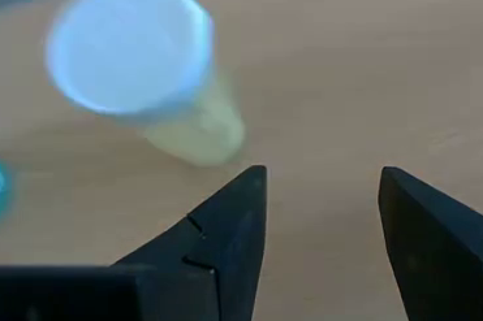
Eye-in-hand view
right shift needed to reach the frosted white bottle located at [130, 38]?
no
